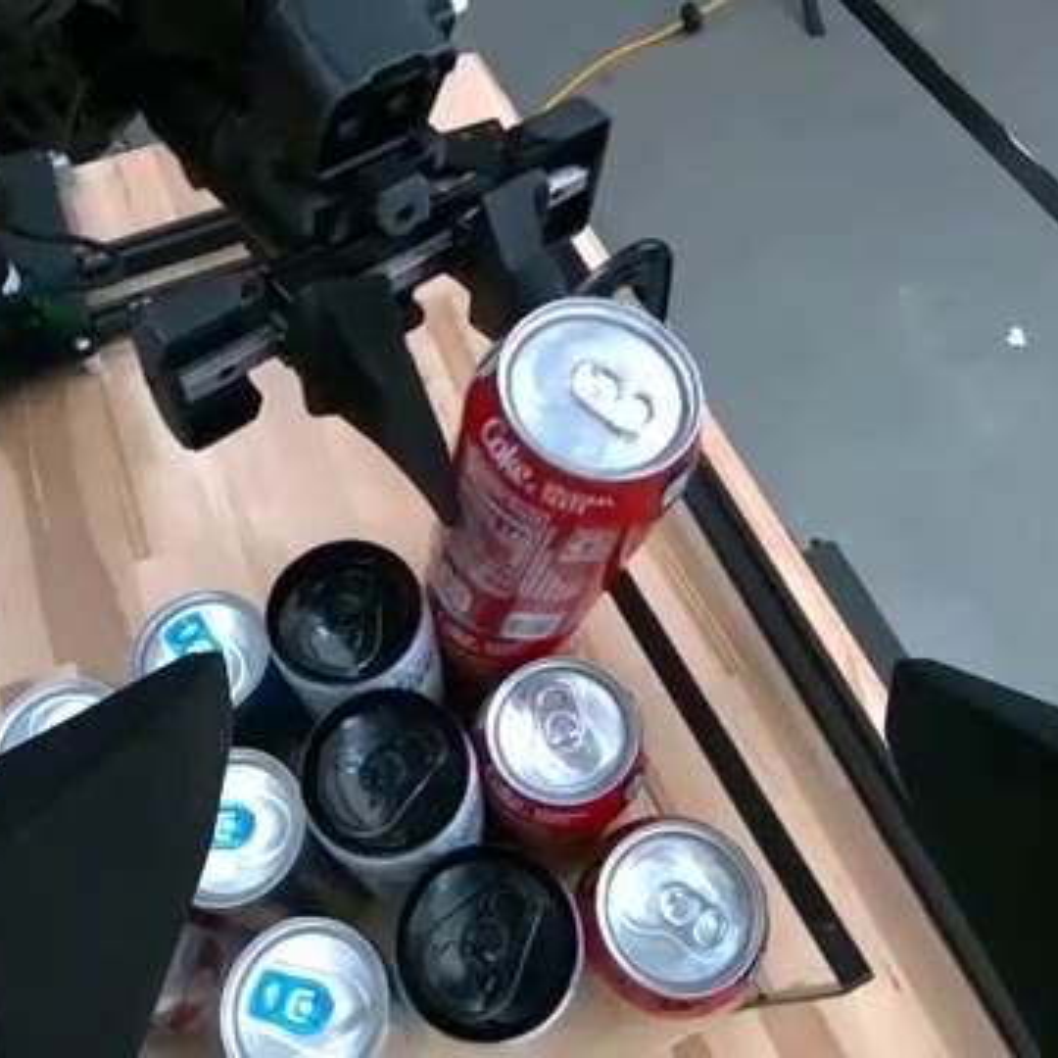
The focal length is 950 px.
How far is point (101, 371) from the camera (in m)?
0.633
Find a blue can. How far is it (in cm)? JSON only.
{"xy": [204, 621], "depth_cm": 35.0}
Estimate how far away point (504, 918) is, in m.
0.278
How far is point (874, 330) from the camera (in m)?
1.724
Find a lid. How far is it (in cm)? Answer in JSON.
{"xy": [486, 921], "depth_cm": 27.8}
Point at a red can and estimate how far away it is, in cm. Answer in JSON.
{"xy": [556, 724], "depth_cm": 33.9}
